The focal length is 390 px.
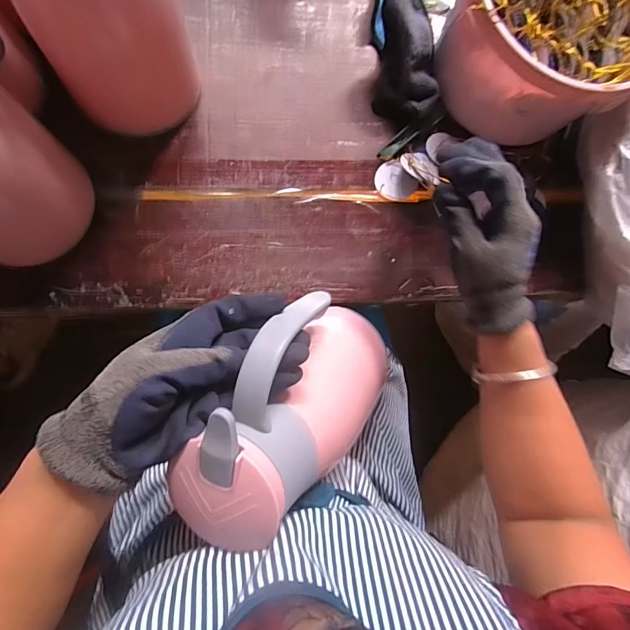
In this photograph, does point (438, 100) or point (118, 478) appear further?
point (438, 100)

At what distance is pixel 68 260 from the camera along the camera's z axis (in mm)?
409

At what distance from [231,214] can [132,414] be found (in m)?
0.271

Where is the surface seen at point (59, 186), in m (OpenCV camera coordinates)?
(-0.237, -0.120, 0.351)

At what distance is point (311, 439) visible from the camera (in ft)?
0.978

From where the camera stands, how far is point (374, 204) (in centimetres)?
46.7

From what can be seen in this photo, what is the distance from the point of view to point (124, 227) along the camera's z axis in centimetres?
42.3

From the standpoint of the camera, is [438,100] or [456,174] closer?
[456,174]

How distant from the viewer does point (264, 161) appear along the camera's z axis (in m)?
0.452

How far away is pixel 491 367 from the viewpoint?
0.369 metres

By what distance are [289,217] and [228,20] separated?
25.1cm

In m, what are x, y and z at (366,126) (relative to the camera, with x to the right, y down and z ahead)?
(0.063, -0.233, 0.471)

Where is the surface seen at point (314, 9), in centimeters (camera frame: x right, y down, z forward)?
(-0.1, -38.3, 47.5)

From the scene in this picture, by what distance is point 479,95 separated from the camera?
16.59 inches

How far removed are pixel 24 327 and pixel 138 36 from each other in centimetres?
82.2

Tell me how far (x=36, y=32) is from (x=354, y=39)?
34.6cm

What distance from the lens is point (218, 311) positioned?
29.0cm

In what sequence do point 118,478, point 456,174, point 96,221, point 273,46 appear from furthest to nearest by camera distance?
point 273,46, point 96,221, point 456,174, point 118,478

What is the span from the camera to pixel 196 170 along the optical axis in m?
0.439

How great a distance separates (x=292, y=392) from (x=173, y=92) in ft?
1.128

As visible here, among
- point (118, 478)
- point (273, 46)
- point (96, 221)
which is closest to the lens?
point (118, 478)

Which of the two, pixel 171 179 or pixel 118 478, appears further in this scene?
pixel 171 179

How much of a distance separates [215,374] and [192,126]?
32.5cm
